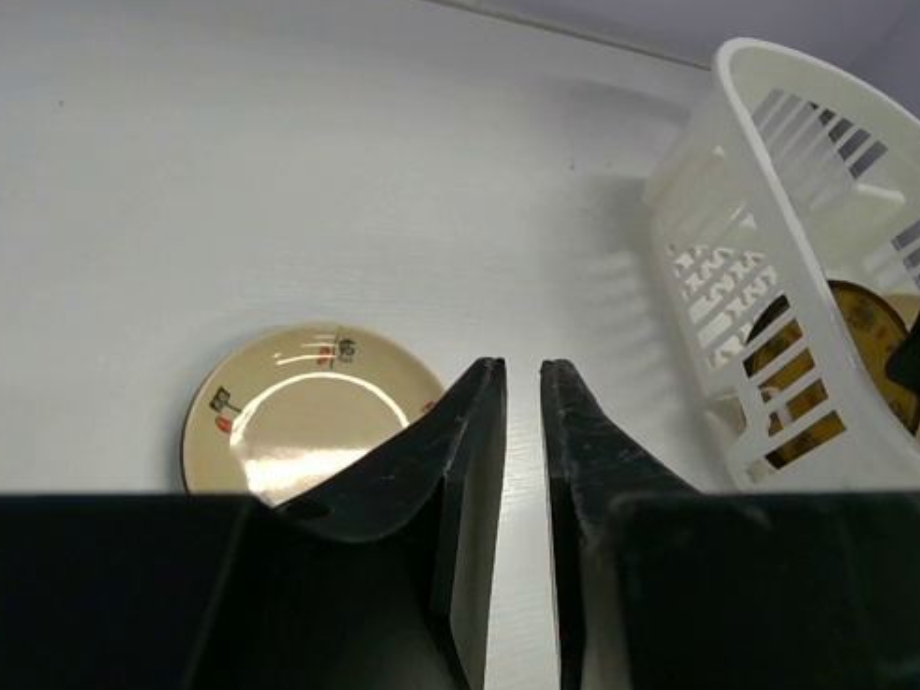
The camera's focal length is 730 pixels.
Which half of a mirrored copy of this photo contains the part of the cream plate near (x=292, y=414), left or right?
a. left b. right
Answer: b
After a vertical flip of this frame, where would the rack near (x=769, y=206) appear: right or left?
a. left b. right
Answer: b
Between saying the cream plate near (x=292, y=414) is on the photo's right and saying it is on the photo's left, which is accurate, the second or the first?
a. the first b. the second
Answer: b
In normalised coordinates running from -1 at the right edge to +1 at the left edge, is the rack near (x=769, y=206)'s horizontal coordinate negative or positive?
a. positive b. negative
Answer: b
